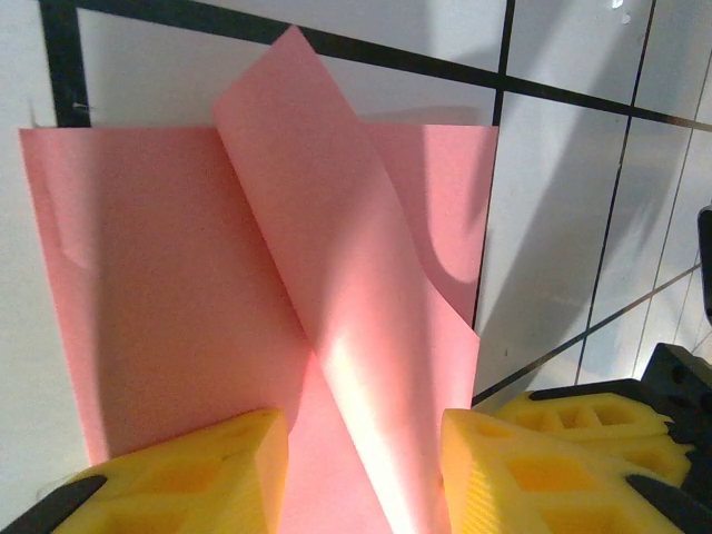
claw alignment to the paper near (218,292):
2.5 cm to the left, then 3.4 cm up
the paper near (218,292) distance to camera:
7.7 cm
